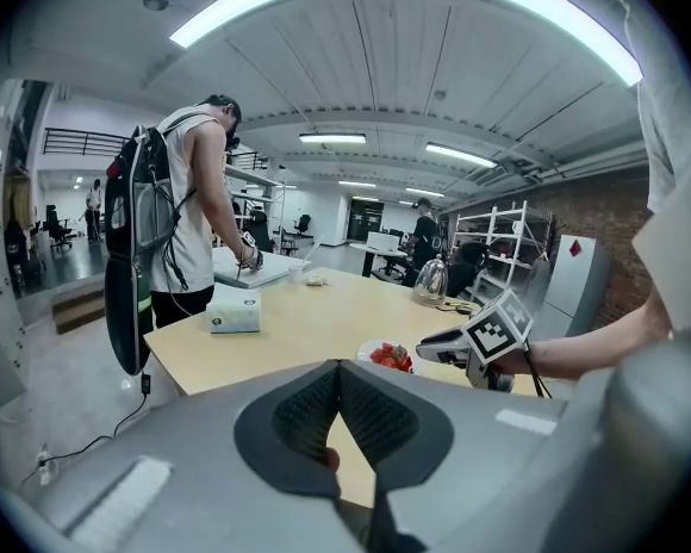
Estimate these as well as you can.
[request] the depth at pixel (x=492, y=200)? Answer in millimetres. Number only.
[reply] 3513
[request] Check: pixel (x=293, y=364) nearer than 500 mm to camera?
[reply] Yes.
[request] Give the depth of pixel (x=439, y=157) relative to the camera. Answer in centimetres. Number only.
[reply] 315.9
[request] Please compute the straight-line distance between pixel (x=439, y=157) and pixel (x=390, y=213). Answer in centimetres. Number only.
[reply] 184.4
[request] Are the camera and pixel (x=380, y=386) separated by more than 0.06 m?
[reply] Yes.
